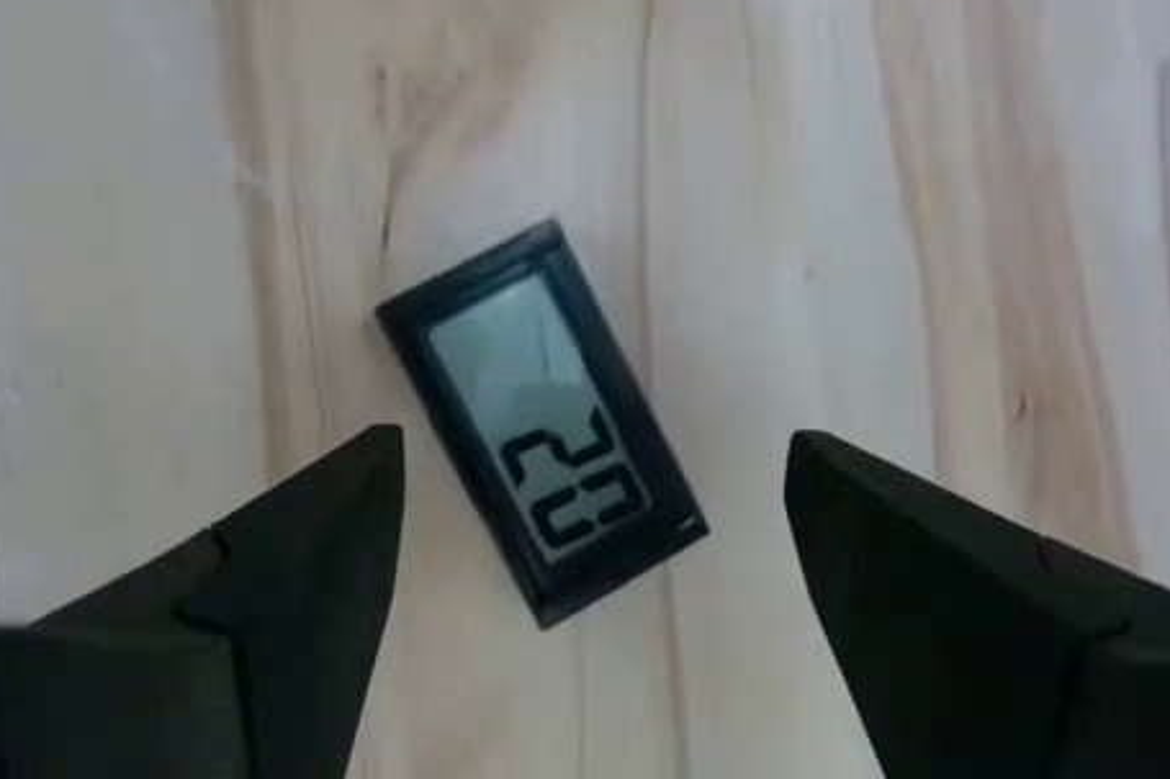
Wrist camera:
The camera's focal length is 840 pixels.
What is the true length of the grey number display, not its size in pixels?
6.3 centimeters.
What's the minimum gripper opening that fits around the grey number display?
3.5 centimeters.
